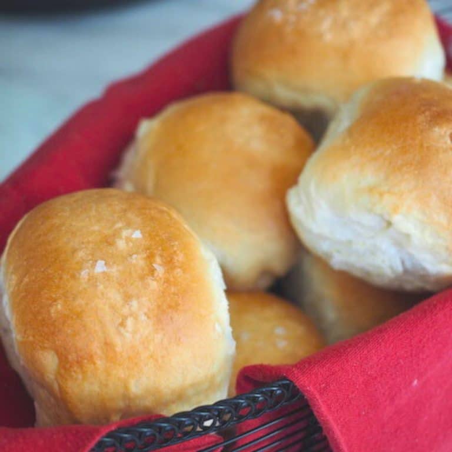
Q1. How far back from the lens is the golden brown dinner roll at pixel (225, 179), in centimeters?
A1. 33.0 centimeters or so.

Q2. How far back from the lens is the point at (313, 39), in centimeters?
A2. 35.6 centimeters or so.

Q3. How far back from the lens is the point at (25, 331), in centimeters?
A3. 27.3 centimeters or so.

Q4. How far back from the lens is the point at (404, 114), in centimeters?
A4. 30.2 centimeters or so.

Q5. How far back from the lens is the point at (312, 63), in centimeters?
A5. 35.4 centimeters or so.

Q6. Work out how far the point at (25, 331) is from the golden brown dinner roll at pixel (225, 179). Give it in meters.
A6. Somewhere around 0.091 meters.

